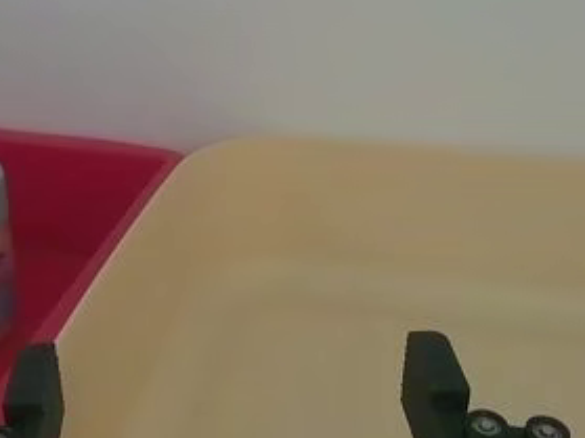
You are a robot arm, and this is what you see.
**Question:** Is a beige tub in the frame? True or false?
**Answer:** true

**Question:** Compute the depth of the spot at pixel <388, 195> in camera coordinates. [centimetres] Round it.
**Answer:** 40

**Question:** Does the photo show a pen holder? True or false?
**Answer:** false

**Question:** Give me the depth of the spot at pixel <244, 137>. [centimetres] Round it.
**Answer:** 40

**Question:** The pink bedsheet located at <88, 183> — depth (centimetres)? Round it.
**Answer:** not in the image

